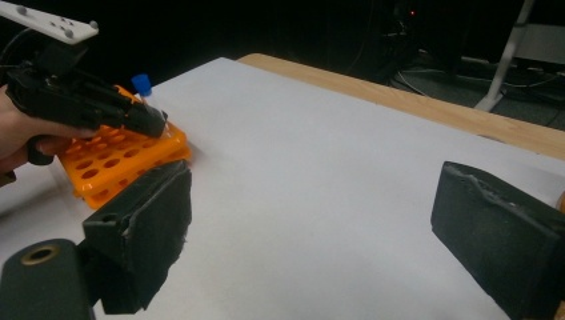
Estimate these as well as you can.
**Tell me if pixel [341, 303] is beyond 0.4 m from the camera. (Y/N)**
N

**Which is nearer to the camera, would you say: pixel [407, 118] or pixel [235, 288]?**
pixel [235, 288]

**Let me know the depth of pixel [511, 28].**
1.687 m

**Which is the more distant of pixel [247, 31] and pixel [525, 135]?**
pixel [247, 31]

**How far does the camera sit from pixel [305, 230]?**
0.279 m

**How much is the distance from pixel [305, 230] to pixel [247, 31]?**
1.450 m

